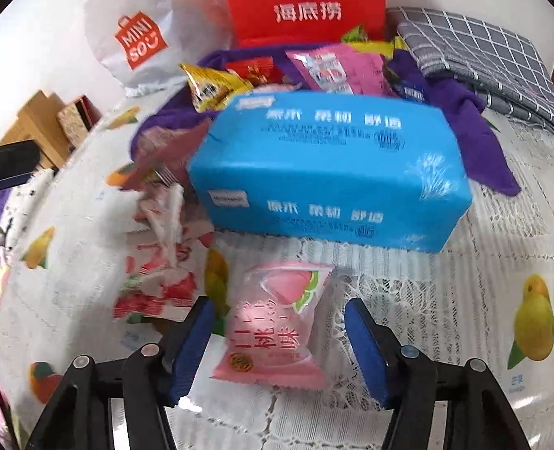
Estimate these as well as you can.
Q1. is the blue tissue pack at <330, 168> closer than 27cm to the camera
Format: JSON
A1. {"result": true}

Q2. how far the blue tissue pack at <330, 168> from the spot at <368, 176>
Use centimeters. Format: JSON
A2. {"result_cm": 1.8}

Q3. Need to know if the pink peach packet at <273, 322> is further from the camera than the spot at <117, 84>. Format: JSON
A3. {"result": false}

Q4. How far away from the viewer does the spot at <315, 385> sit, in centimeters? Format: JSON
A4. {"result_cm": 8.9}

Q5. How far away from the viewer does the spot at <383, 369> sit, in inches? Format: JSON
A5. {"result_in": 2.5}

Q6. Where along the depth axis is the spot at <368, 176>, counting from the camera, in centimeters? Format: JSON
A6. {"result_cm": 10.8}

